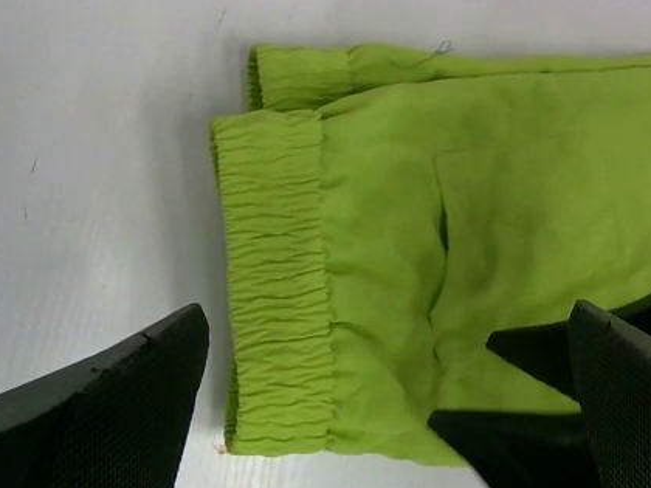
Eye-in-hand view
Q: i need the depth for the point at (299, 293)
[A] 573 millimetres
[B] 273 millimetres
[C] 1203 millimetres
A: B
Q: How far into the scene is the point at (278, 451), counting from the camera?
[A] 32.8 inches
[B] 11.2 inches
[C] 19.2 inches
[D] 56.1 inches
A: B
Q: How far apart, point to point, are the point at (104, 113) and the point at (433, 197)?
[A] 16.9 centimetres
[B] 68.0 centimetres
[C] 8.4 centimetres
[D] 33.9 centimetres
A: A
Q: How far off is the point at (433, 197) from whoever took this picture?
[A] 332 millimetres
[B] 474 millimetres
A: A
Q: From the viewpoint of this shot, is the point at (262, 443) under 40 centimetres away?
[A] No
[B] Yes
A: B
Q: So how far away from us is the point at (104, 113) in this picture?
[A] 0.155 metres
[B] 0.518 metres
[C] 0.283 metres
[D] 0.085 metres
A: C
